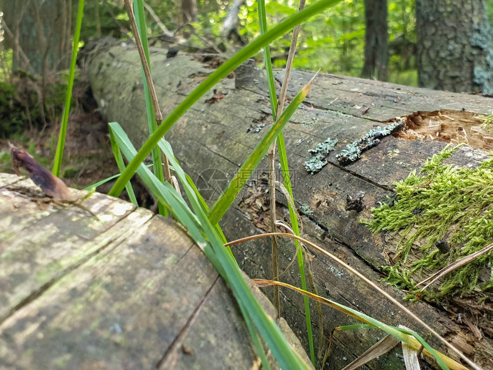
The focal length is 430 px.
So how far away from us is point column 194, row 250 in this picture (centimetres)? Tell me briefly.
Maybe 25.1 cm.
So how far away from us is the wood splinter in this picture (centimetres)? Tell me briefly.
Maybe 25.1 cm.
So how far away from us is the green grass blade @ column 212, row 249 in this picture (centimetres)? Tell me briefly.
Maybe 25.1 cm.
